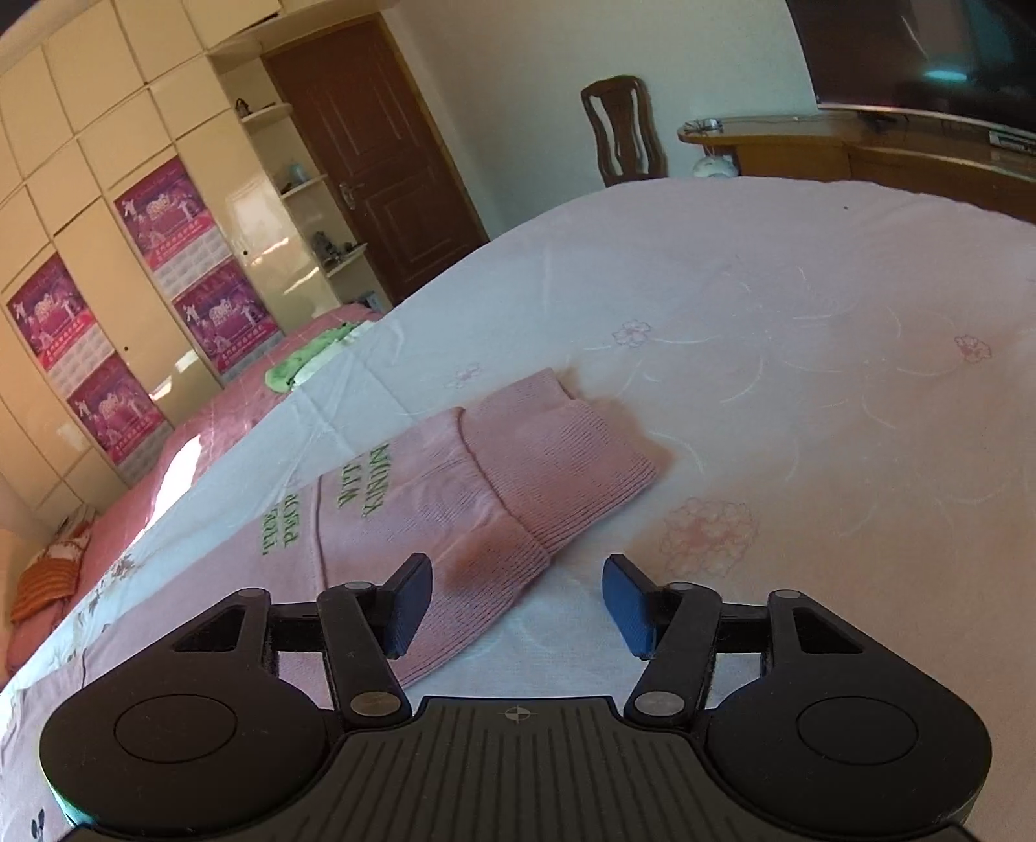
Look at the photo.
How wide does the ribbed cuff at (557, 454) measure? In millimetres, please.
61 mm.
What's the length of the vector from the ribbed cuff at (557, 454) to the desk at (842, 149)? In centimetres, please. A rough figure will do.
137 cm.
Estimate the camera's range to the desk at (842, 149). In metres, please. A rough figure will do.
0.90 m.
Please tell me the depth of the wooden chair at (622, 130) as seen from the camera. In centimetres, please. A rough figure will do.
180 cm.
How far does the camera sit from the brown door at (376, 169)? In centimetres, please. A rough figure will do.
255 cm.
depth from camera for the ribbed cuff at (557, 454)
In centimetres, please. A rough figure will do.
21 cm.
